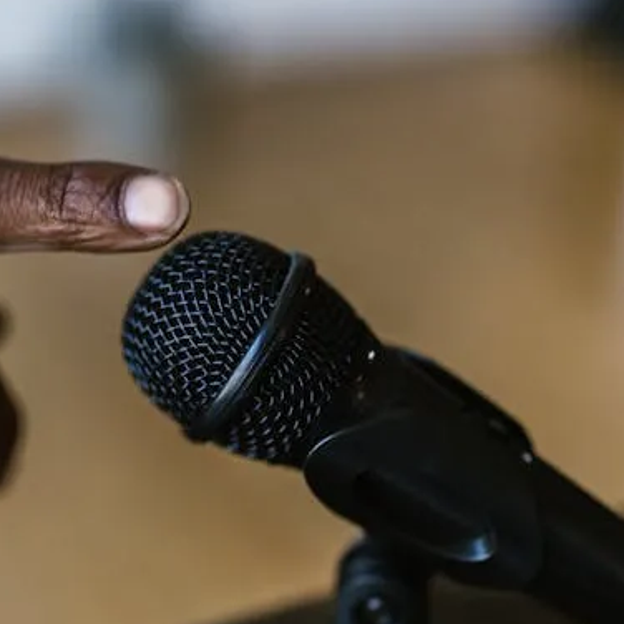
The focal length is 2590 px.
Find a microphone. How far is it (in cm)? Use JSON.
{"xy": [385, 437], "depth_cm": 56.4}
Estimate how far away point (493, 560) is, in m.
0.582
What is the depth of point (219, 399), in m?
0.553
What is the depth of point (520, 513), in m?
0.577
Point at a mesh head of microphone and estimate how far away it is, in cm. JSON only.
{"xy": [221, 332], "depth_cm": 55.6}
